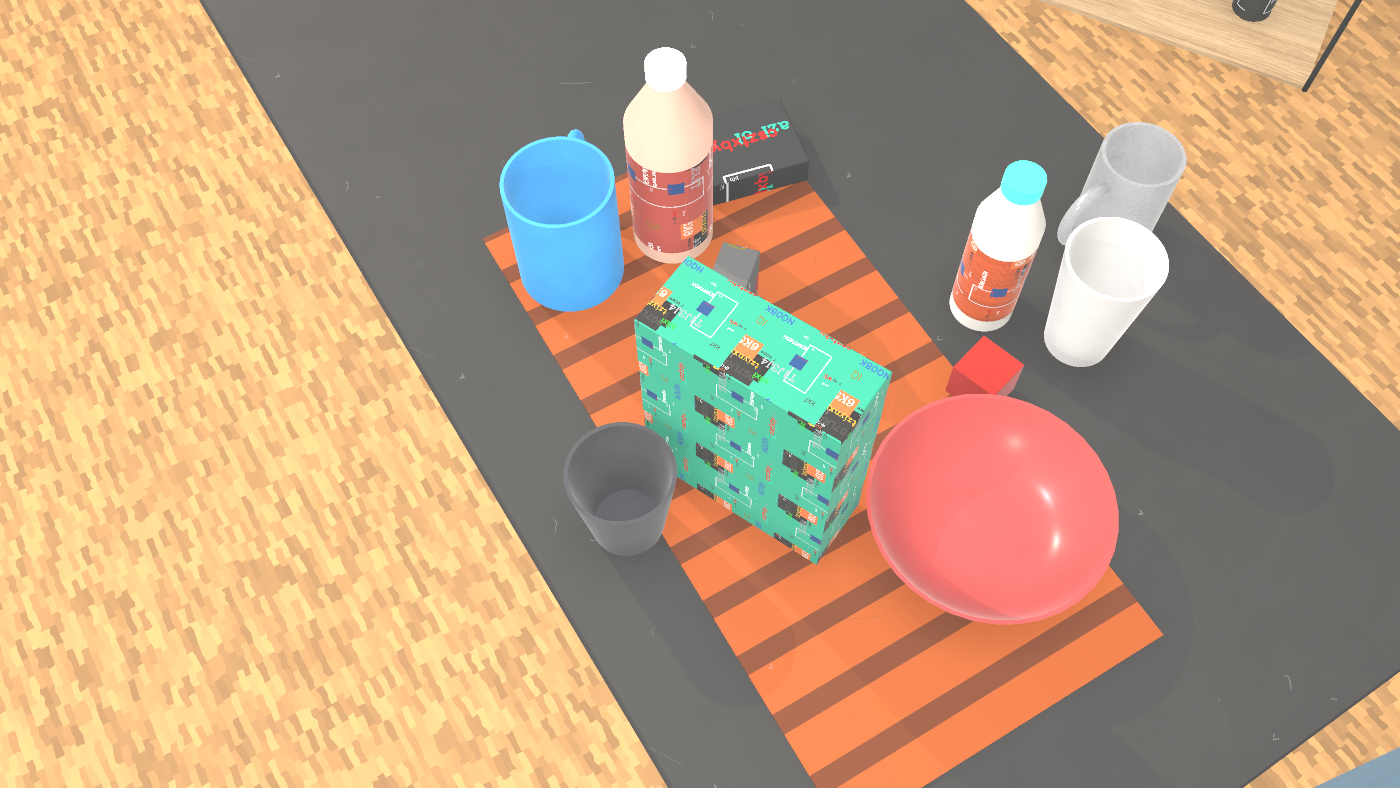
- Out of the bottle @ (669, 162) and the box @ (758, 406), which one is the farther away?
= bottle
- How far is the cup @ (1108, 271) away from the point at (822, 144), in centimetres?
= 28.0
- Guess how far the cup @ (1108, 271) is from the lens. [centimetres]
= 96.2
